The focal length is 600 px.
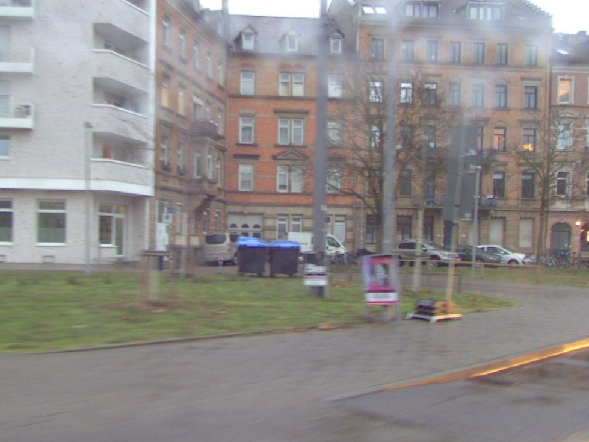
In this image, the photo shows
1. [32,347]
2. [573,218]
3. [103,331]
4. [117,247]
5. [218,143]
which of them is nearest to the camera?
[32,347]

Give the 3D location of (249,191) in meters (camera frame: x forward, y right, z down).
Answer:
(47.27, -3.58, -2.20)

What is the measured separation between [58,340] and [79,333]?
1.88ft

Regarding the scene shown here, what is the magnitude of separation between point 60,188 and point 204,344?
2540 cm

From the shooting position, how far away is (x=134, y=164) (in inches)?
1271

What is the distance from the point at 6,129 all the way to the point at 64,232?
19.4 ft

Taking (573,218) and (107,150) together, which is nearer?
(107,150)

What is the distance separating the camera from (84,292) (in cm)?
1378

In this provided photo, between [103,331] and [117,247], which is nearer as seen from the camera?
[103,331]

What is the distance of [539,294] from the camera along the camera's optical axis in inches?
753

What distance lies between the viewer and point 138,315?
31.3 ft

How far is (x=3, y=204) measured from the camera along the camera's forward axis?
33578mm

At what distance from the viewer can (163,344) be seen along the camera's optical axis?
24.2ft

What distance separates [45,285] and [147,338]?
922 centimetres

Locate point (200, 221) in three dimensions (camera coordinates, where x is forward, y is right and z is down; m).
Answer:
(41.53, -6.66, -0.01)

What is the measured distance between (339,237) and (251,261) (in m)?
21.6

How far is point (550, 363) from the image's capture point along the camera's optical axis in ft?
29.0

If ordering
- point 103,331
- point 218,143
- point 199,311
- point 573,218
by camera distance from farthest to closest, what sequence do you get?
point 573,218, point 218,143, point 199,311, point 103,331

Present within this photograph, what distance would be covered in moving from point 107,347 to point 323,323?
4.17 m

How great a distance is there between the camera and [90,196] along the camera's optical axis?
100 ft

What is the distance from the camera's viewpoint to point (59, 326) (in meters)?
8.32

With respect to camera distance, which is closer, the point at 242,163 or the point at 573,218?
the point at 242,163

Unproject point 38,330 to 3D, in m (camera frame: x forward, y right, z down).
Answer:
(8.08, -3.68, 1.52)
